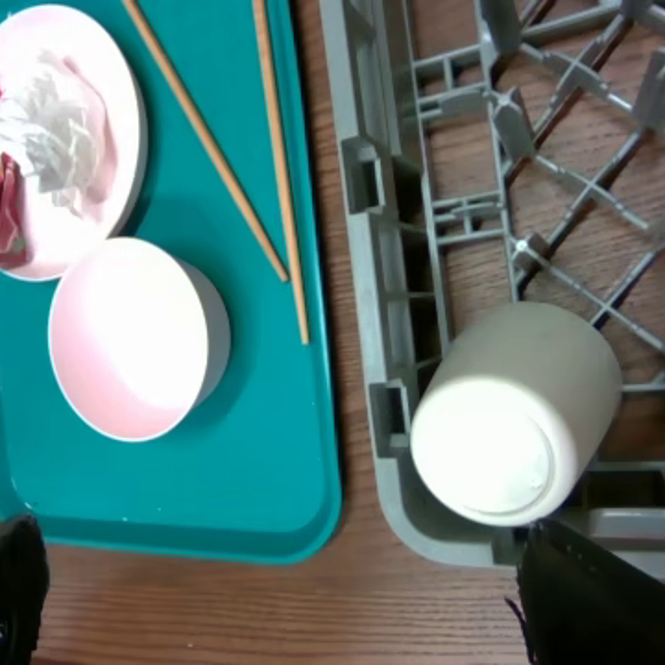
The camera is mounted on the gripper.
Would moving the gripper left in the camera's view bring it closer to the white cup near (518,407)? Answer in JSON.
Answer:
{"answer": "no"}
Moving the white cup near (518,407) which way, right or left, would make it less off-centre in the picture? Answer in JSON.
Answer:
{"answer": "left"}
